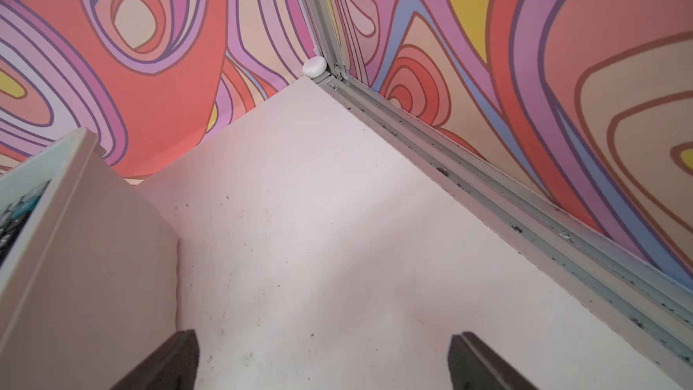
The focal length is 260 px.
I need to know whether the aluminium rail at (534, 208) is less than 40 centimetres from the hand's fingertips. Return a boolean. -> true
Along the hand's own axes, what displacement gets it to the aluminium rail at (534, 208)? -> right: 19.1 centimetres, down: 2.9 centimetres, forward: 15.4 centimetres
